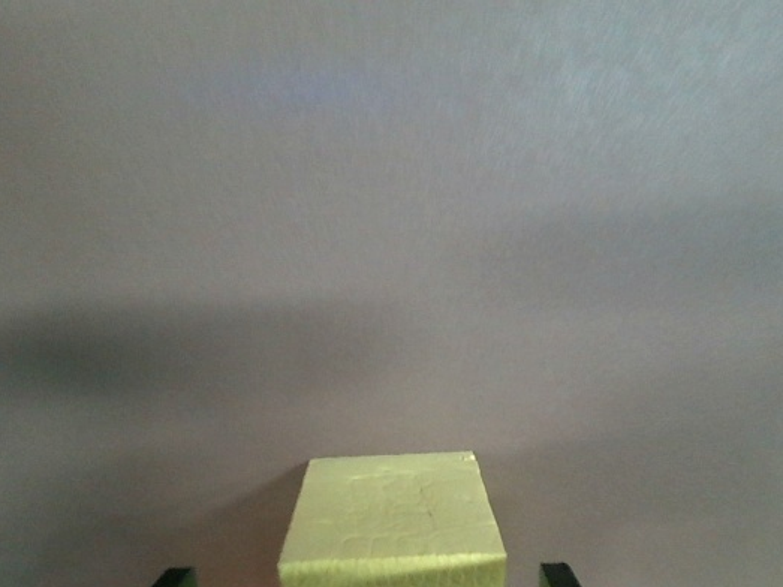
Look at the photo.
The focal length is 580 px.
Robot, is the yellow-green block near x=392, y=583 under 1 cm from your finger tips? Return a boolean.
false

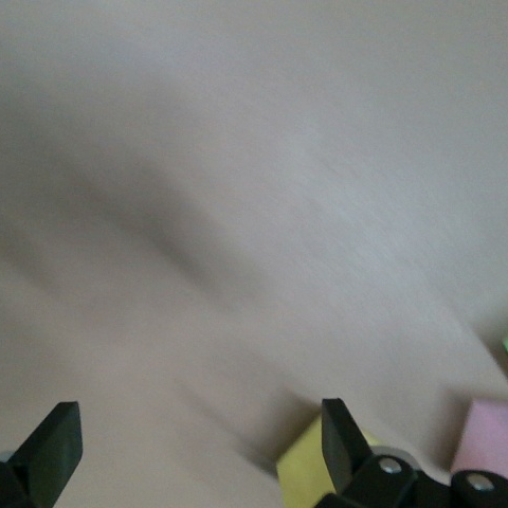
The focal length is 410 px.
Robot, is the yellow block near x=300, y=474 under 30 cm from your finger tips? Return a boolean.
true

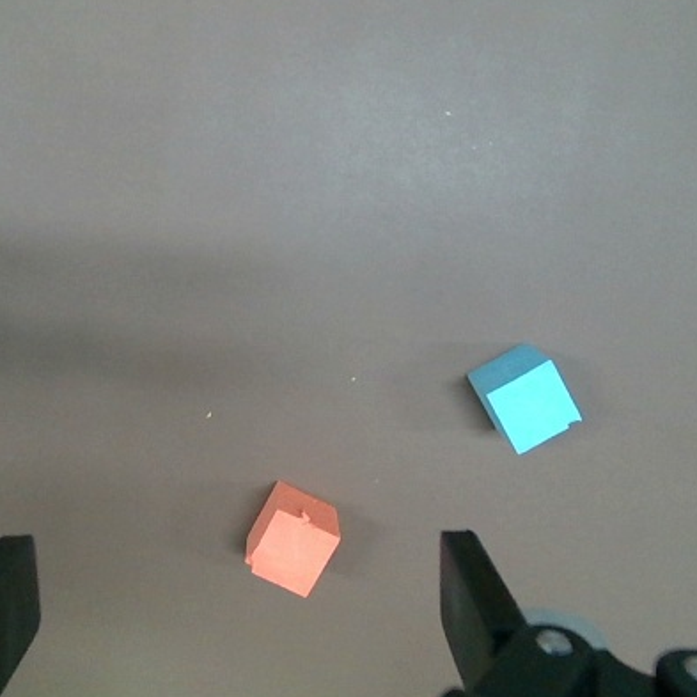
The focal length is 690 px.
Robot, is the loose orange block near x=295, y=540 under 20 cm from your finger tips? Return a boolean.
false

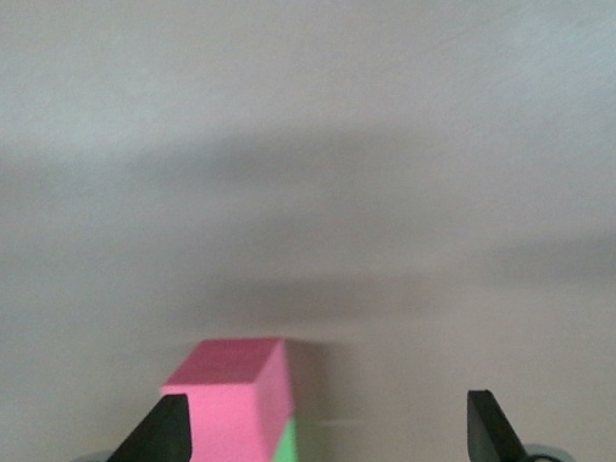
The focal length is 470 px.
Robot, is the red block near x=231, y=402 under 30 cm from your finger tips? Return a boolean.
true

